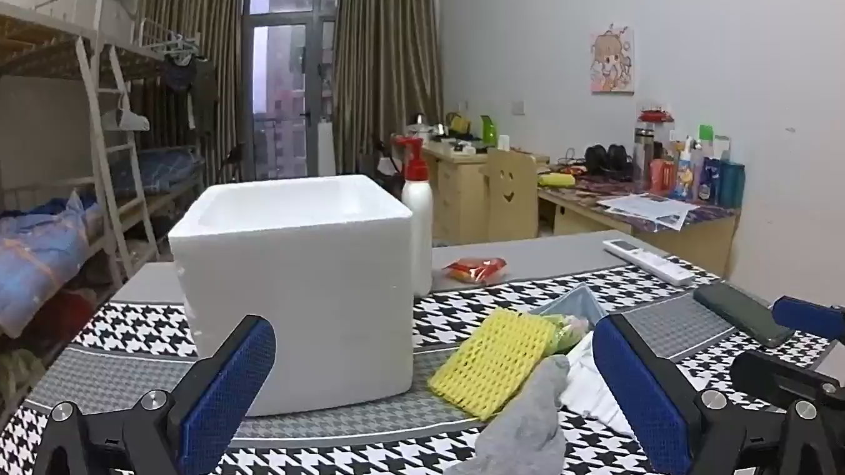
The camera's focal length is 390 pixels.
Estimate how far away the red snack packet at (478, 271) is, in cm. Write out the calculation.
Real size ≈ 8.1 cm
Edges: (444, 271), (501, 271)
Apparent size = 501 - 444 = 57 px
Depth = focal length · real size / apparent size = 390 · 8.1 / 57 = 55.4 cm
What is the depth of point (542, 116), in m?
2.184
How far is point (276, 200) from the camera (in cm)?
37.9
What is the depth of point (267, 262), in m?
0.234
